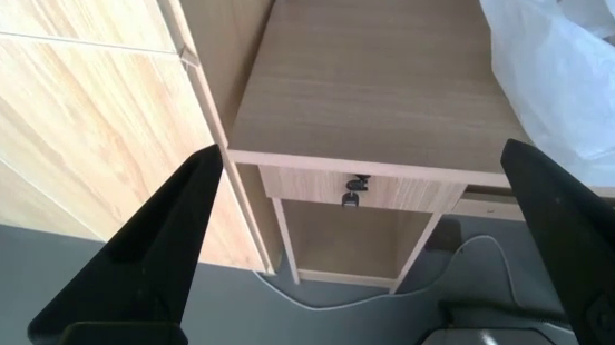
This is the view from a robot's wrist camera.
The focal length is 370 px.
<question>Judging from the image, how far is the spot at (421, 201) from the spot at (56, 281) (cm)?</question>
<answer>approximately 108.3 centimetres</answer>
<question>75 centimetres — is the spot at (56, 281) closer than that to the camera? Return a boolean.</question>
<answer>false</answer>
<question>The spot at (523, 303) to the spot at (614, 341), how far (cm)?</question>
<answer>approximately 111.1 centimetres</answer>
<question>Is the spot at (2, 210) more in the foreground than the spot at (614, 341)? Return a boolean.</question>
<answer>false</answer>
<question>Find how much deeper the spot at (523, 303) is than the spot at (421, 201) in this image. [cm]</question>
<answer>approximately 46.8 centimetres</answer>
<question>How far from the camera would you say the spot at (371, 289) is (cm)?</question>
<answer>approximately 103.3 centimetres</answer>
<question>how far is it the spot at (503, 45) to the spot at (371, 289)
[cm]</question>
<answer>approximately 79.2 centimetres</answer>
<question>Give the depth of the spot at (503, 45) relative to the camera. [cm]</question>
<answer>approximately 39.9 centimetres</answer>
